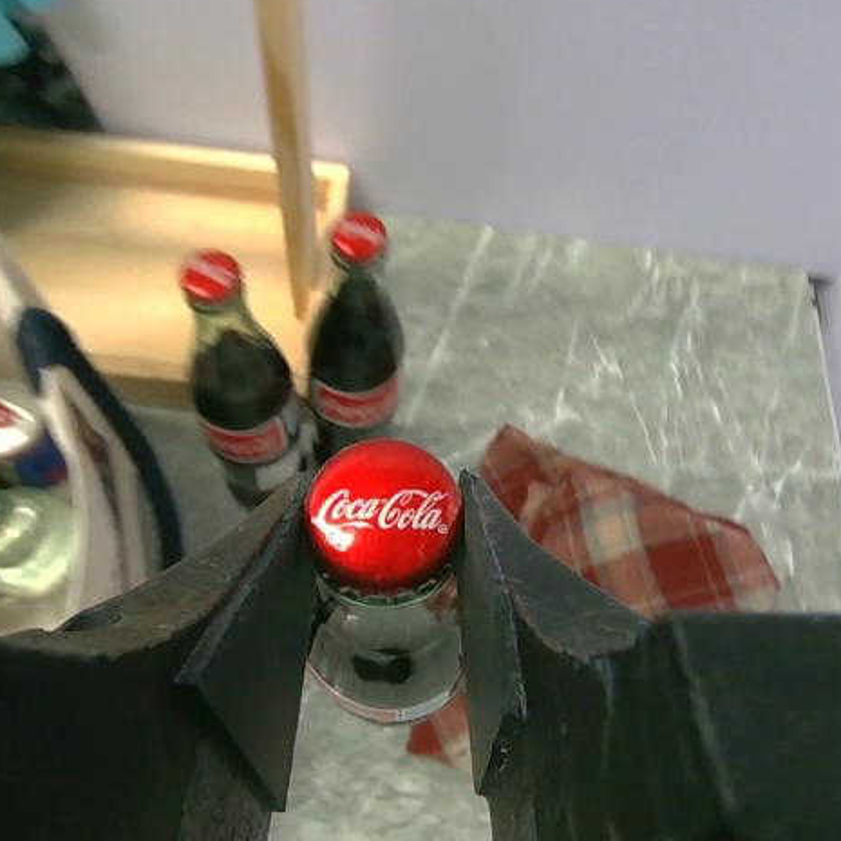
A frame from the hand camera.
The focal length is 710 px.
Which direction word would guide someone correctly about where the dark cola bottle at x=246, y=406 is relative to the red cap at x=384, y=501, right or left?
left

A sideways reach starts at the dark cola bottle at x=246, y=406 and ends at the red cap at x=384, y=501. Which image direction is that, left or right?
right

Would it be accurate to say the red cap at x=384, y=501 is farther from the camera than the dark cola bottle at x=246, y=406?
no

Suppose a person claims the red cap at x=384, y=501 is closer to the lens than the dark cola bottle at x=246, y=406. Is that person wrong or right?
right

